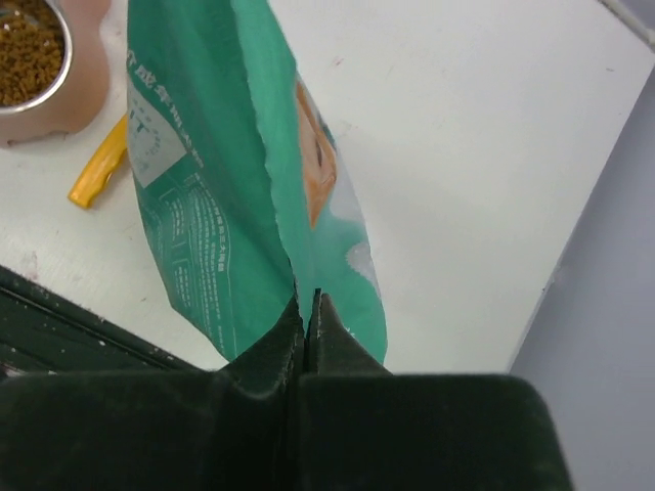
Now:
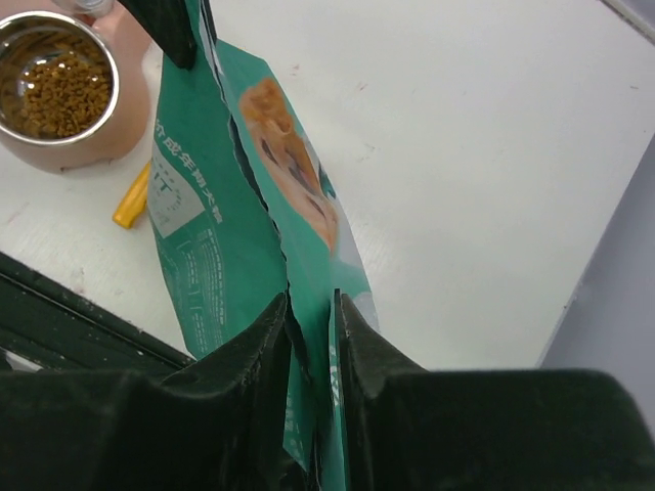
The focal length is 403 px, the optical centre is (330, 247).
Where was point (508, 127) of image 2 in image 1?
[487, 107]
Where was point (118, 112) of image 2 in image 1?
[72, 78]
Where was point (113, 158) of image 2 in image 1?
[68, 132]
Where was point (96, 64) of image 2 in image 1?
[47, 28]
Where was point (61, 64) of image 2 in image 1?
[6, 26]
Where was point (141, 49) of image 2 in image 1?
[99, 13]
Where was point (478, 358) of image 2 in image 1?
[458, 342]
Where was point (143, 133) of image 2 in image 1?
[103, 105]
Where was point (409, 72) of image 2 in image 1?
[387, 47]
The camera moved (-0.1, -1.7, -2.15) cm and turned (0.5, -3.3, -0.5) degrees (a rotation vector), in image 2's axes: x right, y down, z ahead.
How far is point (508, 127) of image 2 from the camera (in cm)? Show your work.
Same point in image 1: (487, 107)
Lens distortion: small
With the camera's turn undone = (487, 107) rotated by (-0.5, 3.3, 0.5) degrees = (515, 109)
Shift in y = 109 - 127 = -18 px
Pixels from centre = 109 - 247 = -138 px
Depth = (focal length × move down - pixels from centre × move ahead) / shift = (403 × (-1.7) - (-138) × (-2.15)) / (-18) = (-685.1 - 296.7) / (-18) = -981.8 / (-18) = 54.5 cm
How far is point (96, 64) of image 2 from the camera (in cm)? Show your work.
Same point in image 1: (47, 28)
Lens distortion: small
With the camera's turn undone = (47, 28) rotated by (-0.5, 3.3, 0.5) degrees = (83, 38)
Shift in y = 38 - 64 = -26 px
Pixels from centre = 38 - 247 = -209 px
Depth = (focal length × move down - pixels from centre × move ahead) / shift = (403 × (-1.7) - (-209) × (-2.15)) / (-26) = (-685.1 - 449.35) / (-26) = -1134.45 / (-26) = 43.6 cm
